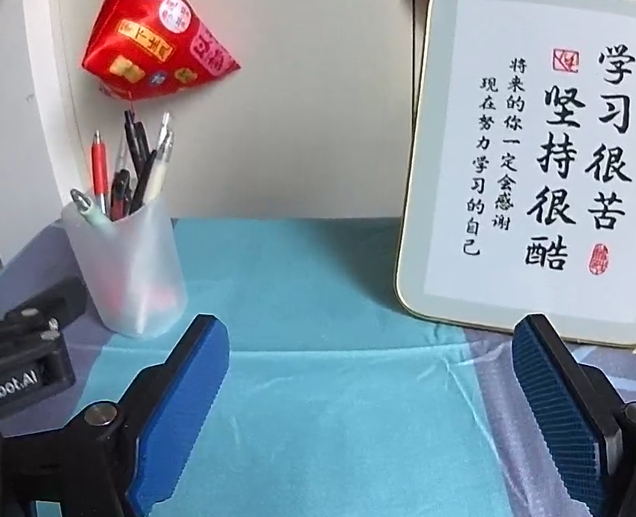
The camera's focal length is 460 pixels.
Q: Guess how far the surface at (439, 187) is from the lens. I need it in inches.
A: 11.6 inches
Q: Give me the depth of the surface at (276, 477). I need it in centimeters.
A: 22.1 centimeters
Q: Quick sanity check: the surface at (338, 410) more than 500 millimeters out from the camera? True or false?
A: false
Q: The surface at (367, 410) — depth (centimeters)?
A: 25.4 centimeters
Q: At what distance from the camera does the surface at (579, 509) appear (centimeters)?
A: 17.9 centimeters
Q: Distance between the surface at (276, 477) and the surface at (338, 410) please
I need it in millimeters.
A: 55 millimeters
